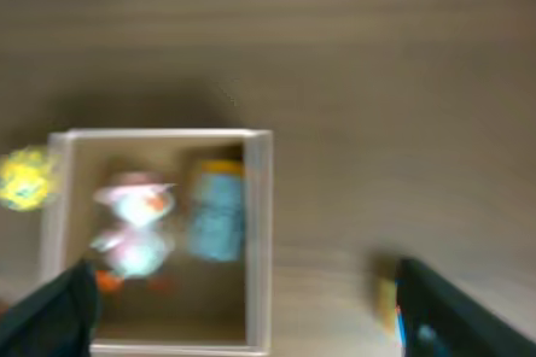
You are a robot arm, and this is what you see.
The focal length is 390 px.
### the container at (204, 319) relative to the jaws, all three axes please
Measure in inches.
left: 1.4 in; down: 10.5 in; forward: 8.6 in

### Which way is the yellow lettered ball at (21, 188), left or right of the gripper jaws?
left

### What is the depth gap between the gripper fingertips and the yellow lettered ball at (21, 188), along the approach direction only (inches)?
11.1 in

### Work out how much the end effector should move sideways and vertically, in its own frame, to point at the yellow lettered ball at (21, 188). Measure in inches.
left: 9.1 in; down: 5.9 in

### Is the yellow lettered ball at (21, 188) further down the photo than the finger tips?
no

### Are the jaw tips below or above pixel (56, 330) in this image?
above

